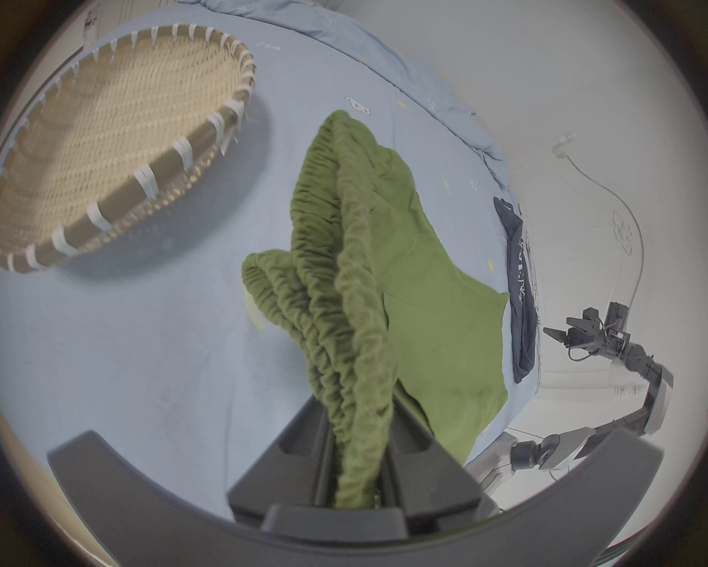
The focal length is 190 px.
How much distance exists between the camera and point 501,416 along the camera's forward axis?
369 millimetres

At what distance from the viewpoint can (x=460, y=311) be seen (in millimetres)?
257

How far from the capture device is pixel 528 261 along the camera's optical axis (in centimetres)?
76.8

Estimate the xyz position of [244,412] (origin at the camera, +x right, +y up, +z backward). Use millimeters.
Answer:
(-86, -102, -120)

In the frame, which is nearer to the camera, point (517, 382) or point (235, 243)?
point (235, 243)

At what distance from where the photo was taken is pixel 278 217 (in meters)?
0.161

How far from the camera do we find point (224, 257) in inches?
5.22

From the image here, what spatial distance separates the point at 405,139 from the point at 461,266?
26.5 centimetres

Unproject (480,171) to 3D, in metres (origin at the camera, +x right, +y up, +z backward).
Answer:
(0.472, 0.417, -0.566)

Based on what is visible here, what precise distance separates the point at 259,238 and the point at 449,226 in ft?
1.040

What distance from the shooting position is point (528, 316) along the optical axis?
520 millimetres

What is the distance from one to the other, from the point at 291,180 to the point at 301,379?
0.188 metres

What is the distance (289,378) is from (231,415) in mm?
57

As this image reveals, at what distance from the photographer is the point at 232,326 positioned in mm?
129

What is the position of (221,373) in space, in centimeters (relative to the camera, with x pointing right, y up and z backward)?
(-10.0, -6.8, -11.8)

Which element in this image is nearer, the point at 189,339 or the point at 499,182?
the point at 189,339

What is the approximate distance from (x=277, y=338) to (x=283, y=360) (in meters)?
0.019

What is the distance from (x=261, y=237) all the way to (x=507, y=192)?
3.923 feet

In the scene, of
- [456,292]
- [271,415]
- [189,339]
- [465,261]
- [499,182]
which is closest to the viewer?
[189,339]

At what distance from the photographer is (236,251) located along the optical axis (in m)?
0.138

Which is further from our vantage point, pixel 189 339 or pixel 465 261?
pixel 465 261

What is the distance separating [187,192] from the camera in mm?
119

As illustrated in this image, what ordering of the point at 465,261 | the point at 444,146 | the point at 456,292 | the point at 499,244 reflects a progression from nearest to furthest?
the point at 456,292
the point at 465,261
the point at 444,146
the point at 499,244
